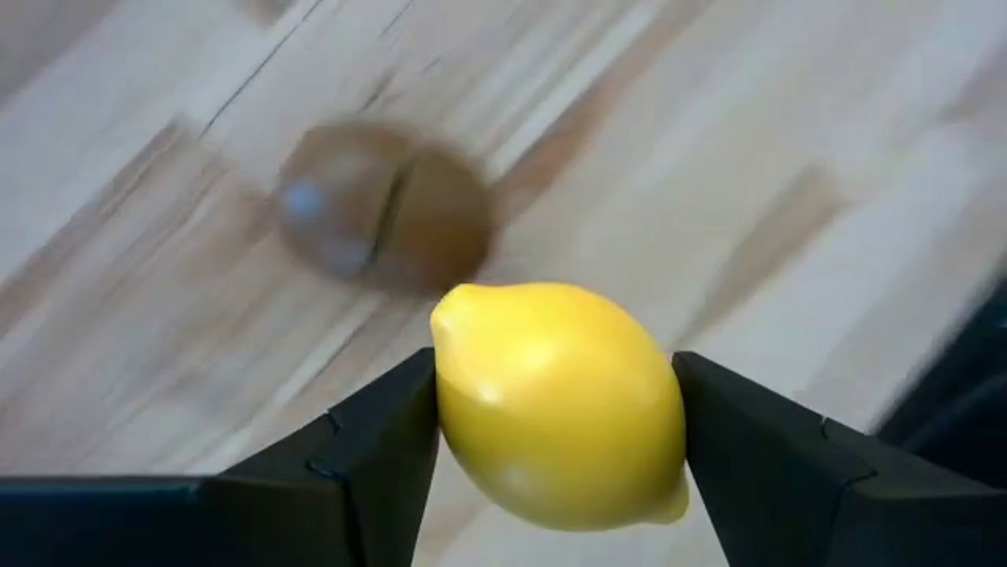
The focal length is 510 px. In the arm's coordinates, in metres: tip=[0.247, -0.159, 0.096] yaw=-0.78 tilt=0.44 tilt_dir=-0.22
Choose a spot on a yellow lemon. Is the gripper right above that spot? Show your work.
Yellow lemon: pixel (560, 400)
Where the gripper would land: (553, 377)
Offset right in the picture ≈ -0.011 m
Offset up in the picture ≈ 0.004 m
Picture right, in the arm's axes = (cos(yaw), sin(yaw)) = (cos(-0.78), sin(-0.78)) = (0.711, -0.703)
Picture up, in the arm's axes = (-sin(yaw), cos(yaw)) = (0.703, 0.711)
Move = offset right × picture right + offset up × picture up = -0.011 × (0.711, -0.703) + 0.004 × (0.703, 0.711) = (-0.005, 0.011) m
Target = tip + move = (0.247, -0.159) + (-0.005, 0.011) = (0.242, -0.148) m
Length of the move = √((-0.005)² + 0.011²) = 0.012 m
Lined up (within 0.02 m)? 0.012 < 0.02, so yes
